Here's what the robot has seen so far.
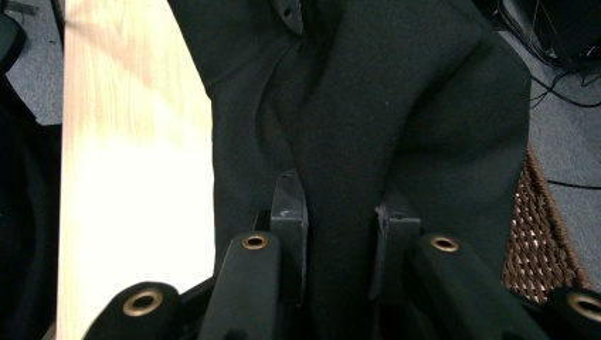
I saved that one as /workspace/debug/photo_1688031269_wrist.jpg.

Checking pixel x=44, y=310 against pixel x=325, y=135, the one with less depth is pixel x=325, y=135.
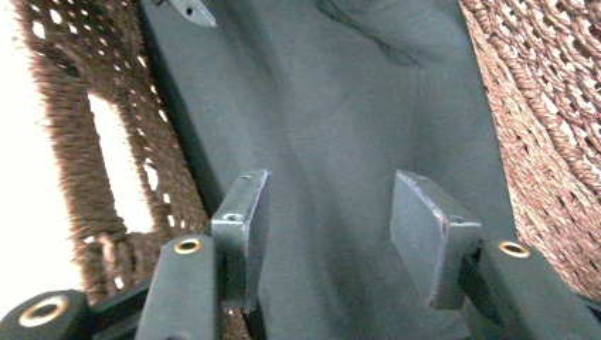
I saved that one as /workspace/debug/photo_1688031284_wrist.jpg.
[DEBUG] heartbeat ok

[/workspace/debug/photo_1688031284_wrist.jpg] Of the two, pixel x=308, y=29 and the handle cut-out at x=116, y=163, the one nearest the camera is the handle cut-out at x=116, y=163.
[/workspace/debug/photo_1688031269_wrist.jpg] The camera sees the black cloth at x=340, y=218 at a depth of 7.9 cm.
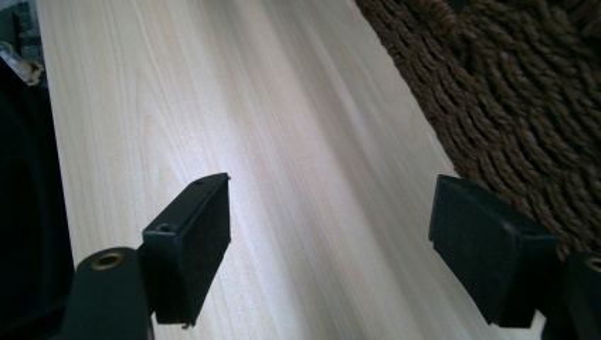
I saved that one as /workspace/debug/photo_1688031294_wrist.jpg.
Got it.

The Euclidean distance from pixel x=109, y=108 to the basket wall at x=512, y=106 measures 25.2 cm.
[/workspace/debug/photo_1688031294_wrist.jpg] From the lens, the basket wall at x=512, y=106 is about 13.3 cm away.
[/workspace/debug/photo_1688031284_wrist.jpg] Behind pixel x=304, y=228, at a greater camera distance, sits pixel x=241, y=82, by 3.4 cm.
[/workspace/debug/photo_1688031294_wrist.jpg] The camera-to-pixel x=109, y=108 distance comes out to 22.7 cm.
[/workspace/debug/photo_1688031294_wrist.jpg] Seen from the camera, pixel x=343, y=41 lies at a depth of 23.5 cm.
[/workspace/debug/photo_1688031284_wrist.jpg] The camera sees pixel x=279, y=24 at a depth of 19.6 cm.
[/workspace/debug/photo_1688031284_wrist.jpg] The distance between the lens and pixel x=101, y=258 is 10.7 cm.
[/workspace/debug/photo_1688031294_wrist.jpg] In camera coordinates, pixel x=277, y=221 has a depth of 19.2 cm.
